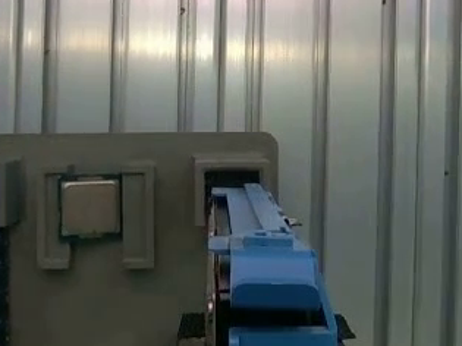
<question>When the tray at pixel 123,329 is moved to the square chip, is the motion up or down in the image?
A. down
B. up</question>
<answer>B</answer>
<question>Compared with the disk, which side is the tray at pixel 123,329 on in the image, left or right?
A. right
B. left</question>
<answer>B</answer>
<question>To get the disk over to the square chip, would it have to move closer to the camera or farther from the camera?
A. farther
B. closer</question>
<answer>A</answer>
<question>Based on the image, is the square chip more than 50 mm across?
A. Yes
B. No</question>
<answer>B</answer>
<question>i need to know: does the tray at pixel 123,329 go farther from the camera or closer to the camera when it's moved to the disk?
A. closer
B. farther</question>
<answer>A</answer>
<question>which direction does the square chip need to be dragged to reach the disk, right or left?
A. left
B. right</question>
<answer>B</answer>
